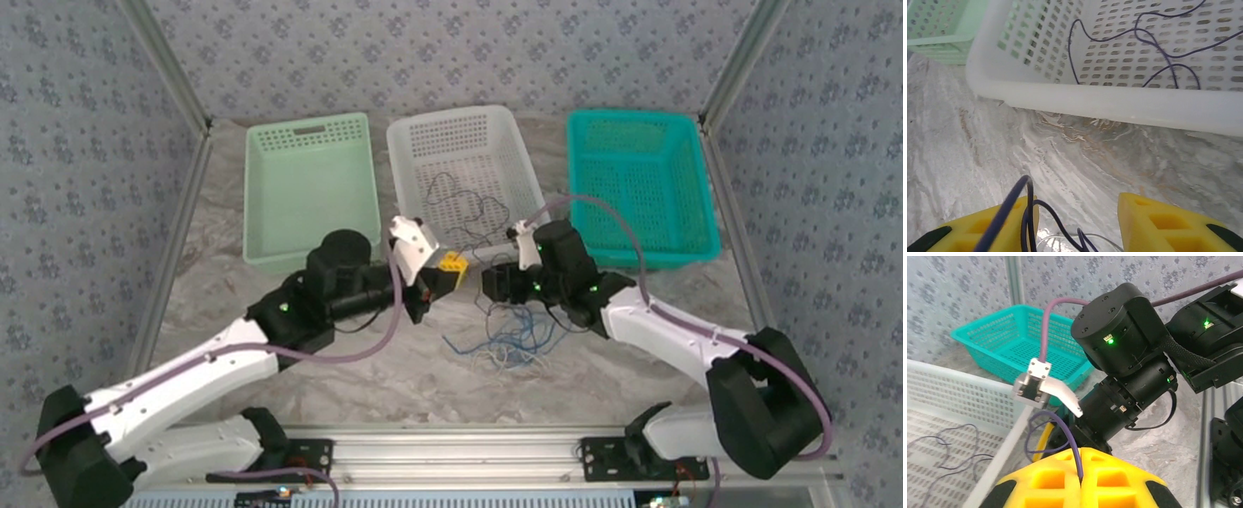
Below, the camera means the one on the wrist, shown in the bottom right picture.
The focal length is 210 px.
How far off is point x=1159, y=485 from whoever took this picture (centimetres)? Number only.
6.0
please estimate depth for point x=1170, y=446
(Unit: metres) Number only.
0.421
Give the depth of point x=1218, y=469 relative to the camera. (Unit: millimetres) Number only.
377
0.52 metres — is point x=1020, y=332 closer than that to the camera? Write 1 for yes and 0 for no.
0
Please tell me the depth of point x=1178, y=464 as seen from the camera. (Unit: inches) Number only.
15.4
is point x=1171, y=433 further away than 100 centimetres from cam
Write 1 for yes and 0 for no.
0
